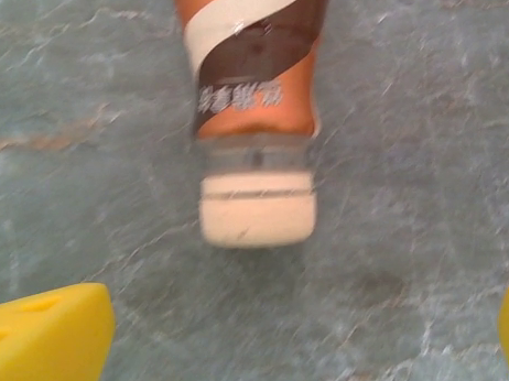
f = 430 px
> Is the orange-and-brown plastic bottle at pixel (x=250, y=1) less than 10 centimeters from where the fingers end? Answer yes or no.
yes
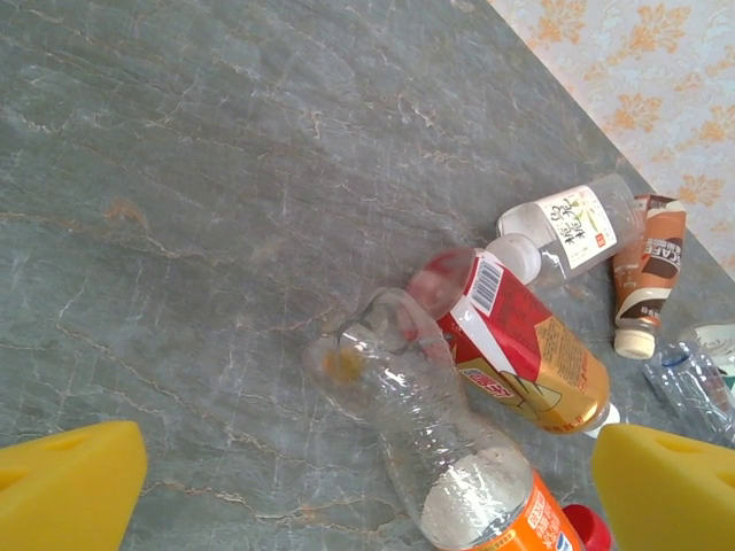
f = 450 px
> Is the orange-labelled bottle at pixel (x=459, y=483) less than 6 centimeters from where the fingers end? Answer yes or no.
no
